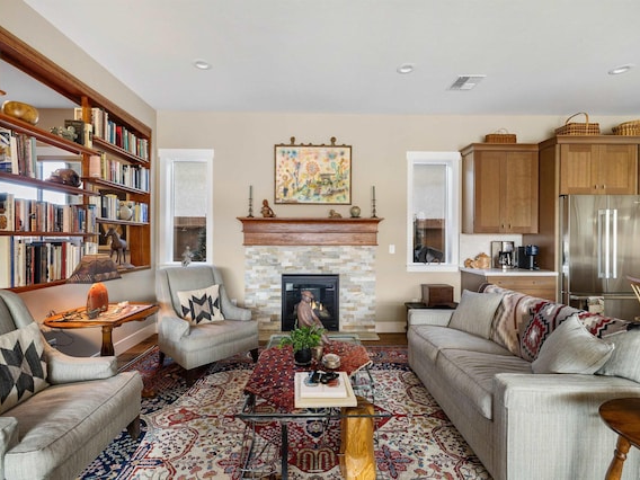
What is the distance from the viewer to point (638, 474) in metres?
1.54

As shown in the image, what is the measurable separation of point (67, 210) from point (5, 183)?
1.39 ft

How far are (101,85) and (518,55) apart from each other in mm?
4011

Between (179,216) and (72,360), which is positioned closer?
(72,360)

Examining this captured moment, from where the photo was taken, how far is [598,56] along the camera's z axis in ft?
9.63

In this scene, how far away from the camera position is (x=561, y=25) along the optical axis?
250cm

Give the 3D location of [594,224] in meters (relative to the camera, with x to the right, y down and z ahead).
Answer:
(3.19, -0.18, 3.75)

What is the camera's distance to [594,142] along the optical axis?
386cm

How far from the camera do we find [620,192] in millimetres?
3907

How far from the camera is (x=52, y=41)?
105 inches

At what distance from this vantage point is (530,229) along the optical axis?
4.17 m

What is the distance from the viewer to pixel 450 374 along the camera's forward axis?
85.3 inches

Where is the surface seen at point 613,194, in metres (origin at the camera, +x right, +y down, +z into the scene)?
(3.58, -0.56, 3.93)

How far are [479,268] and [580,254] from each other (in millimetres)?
1092

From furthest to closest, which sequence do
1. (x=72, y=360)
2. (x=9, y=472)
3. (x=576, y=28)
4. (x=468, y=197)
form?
(x=468, y=197) → (x=576, y=28) → (x=72, y=360) → (x=9, y=472)

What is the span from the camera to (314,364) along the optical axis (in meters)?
2.18

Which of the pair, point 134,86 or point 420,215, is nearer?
point 134,86

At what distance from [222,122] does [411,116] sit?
2564mm

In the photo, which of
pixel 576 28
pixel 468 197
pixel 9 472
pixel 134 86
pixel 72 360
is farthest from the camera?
pixel 468 197

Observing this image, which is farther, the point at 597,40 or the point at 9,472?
the point at 597,40

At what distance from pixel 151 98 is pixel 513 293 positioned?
4491mm

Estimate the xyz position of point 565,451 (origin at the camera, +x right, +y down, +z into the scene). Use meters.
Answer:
(1.18, 1.02, 1.55)

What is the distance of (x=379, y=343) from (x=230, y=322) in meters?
1.82
